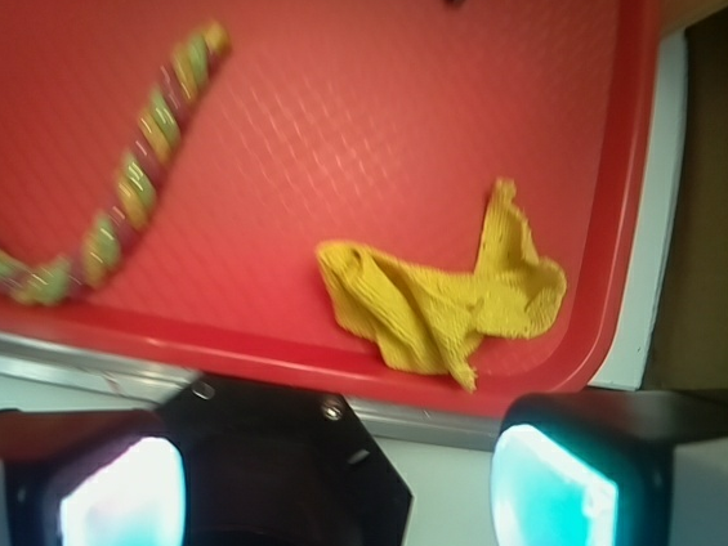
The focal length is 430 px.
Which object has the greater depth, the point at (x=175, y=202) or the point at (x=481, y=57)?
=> the point at (x=481, y=57)
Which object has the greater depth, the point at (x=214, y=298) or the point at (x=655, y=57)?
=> the point at (x=655, y=57)
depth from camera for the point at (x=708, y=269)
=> 242 millimetres
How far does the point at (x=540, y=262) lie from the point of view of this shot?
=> 218 millimetres
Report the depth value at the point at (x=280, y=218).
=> 212 millimetres
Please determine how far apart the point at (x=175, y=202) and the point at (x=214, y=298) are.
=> 50 millimetres
